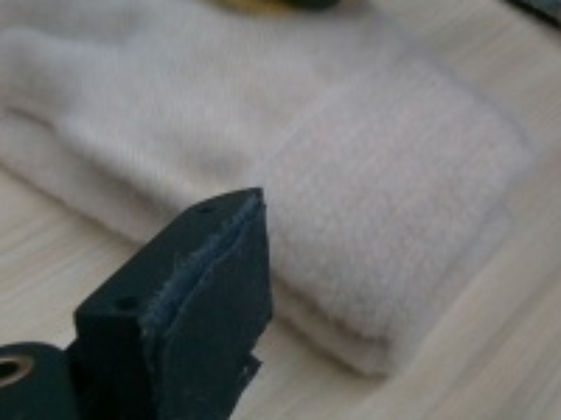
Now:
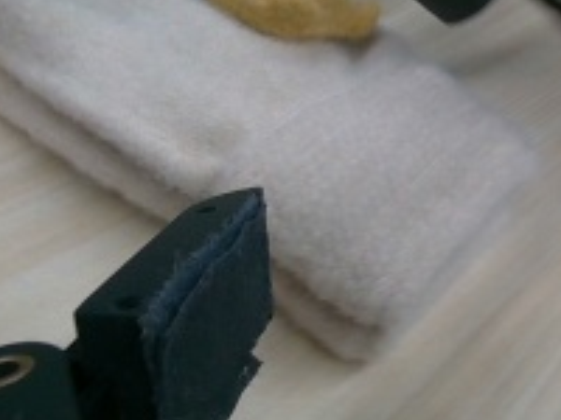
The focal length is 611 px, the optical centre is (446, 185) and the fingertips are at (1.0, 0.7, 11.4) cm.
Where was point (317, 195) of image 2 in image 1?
[320, 222]
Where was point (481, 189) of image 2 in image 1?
[478, 197]
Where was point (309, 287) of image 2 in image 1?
[319, 307]
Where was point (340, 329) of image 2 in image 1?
[356, 345]
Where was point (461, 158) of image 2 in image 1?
[458, 165]
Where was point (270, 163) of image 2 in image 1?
[274, 191]
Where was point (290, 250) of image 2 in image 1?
[298, 276]
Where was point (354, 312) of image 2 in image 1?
[362, 327]
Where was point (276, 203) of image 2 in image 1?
[281, 230]
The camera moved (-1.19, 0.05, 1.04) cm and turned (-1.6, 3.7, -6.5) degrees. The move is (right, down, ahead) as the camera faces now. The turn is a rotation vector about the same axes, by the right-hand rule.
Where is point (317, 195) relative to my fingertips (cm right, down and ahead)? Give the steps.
In image 1: (320, 222)
Lens distortion: small
Without the rotation = (320, 222) rotated by (1.6, -3.7, 6.5) degrees = (276, 188)
Parallax in x = 276 - 317 = -41 px
Pixels from centre = 276 - 446 = -170 px
Depth = (focal length * move right - pixels from centre * move ahead) / parallax = (611 * (-1.19) - (-170) * 1.04) / (-41) = (-727.09 - (-176.8)) / (-41) = -550.29 / (-41) = 13.4 cm
Right of the camera = (x - centre x) * depth / focal length = (317 - 446) * 13.4 / 611 = -2.8 cm
Down from the camera = (y - centre y) * depth / focal length = (195 - 185) * 13.4 / 611 = 0.2 cm
Offset = (right, down, depth) - fingertips = (-2.8, 0.2, 13.4) - (1.0, 0.7, 11.4) = (-3.8, -0.5, 2.0) cm
Between the fingers? no
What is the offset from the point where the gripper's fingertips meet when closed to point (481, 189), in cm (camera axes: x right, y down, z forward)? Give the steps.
In image 1: (478, 197)
Lens distortion: small
Without the rotation = (478, 197) rotated by (1.6, -3.7, 6.5) degrees = (438, 181)
Parallax in x = 438 - 481 = -43 px
Pixels from centre = 438 - 446 = -8 px
Depth = (focal length * move right - pixels from centre * move ahead) / parallax = (611 * (-1.19) - (-8) * 1.04) / (-43) = (-727.09 - (-8.32)) / (-43) = -718.77 / (-43) = 16.7 cm
Right of the camera = (x - centre x) * depth / focal length = (481 - 446) * 16.7 / 611 = 1.0 cm
Down from the camera = (y - centre y) * depth / focal length = (189 - 185) * 16.7 / 611 = 0.1 cm
Offset = (right, down, depth) - fingertips = (1.0, 0.1, 16.7) - (1.0, 0.7, 11.4) = (0.0, -0.6, 5.3) cm
Between the fingers? no
